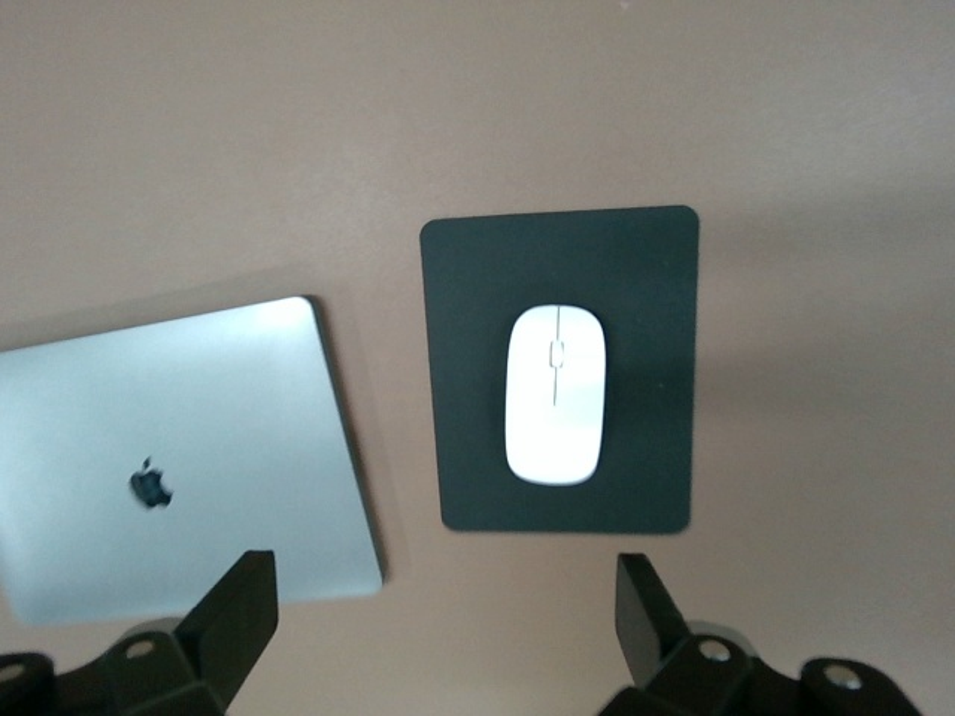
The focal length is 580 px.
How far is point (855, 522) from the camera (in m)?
0.364
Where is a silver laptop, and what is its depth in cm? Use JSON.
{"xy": [173, 446], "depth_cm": 39.4}
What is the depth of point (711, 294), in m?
0.342
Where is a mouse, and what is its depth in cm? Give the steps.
Pixel: (555, 388)
Opposite edges: (550, 485), (559, 305)
Apparent size = sqrt((559 - 550)^2 + (485 - 305)^2) = 180 px
True size: about 11.2 cm
Depth = focal length * true size / apparent size = 580 * 11.2 / 180 = 36.1 cm
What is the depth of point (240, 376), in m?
0.376
